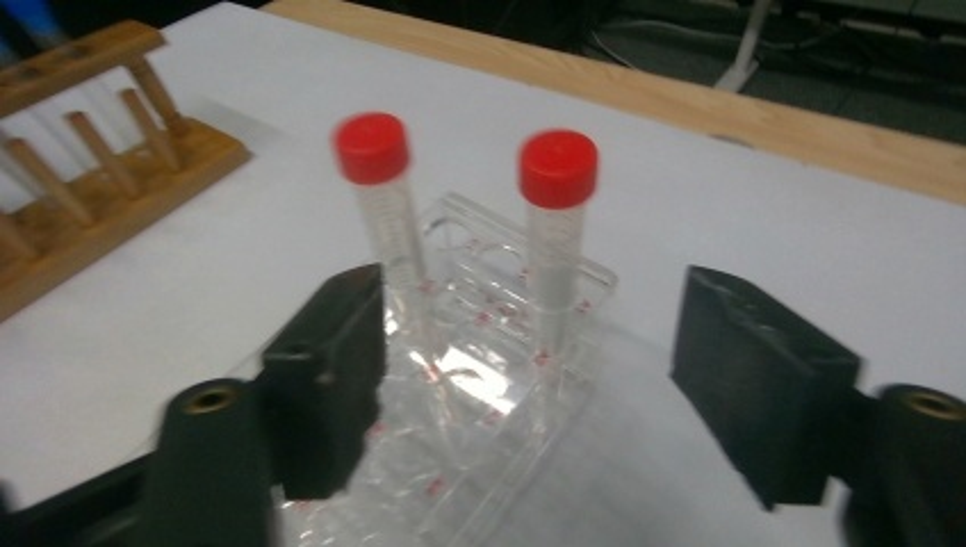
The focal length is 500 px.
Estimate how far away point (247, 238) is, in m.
0.30
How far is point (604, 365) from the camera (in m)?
0.23
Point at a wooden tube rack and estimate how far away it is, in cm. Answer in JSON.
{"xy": [99, 208], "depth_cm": 30.1}
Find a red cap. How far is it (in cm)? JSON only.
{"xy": [559, 153], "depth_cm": 12.5}
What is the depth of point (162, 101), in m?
0.33
